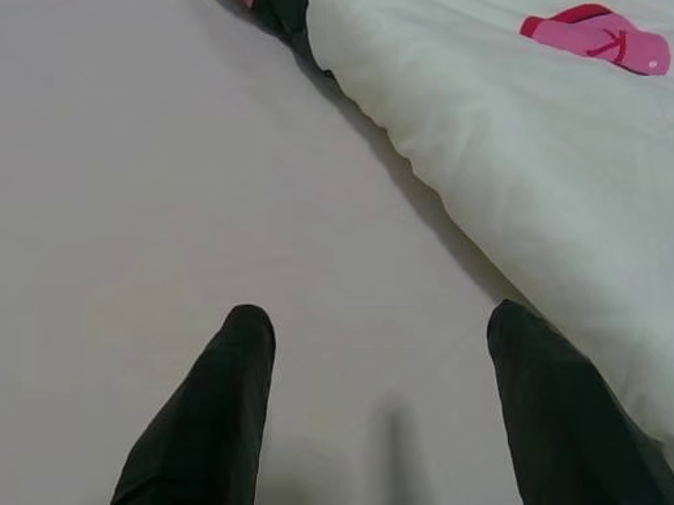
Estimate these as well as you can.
Please report the distance between the lens and the quilt @ <546, 147>. Reply in plain English. It's 22.1 centimetres away.
Please report the distance between the lens and the spot at <522, 266>. Reply in plain English. It's 21.2 centimetres away.
Please report the distance between the lens and the spot at <495, 288>. Reply in plain English. It's 23.4 centimetres away.
Please report the distance between the lens and the spot at <75, 410>. Reply in plain English. It's 19.9 centimetres away.
Please report the distance between the lens and the spot at <376, 60>. Reply in plain English. It's 25.9 centimetres away.
Please report the distance between the lens and the spot at <191, 83>. Reply in plain English. It's 30.5 centimetres away.
